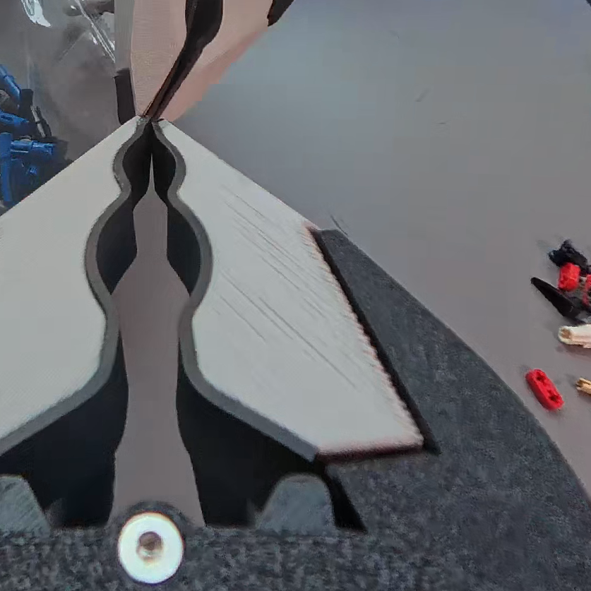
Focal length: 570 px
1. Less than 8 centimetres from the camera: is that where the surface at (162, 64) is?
no
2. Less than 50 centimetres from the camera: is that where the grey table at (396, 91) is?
yes
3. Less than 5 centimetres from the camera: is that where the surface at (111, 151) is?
no
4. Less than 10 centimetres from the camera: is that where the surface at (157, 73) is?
no
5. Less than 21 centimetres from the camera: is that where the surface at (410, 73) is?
no
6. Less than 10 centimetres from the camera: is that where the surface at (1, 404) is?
yes
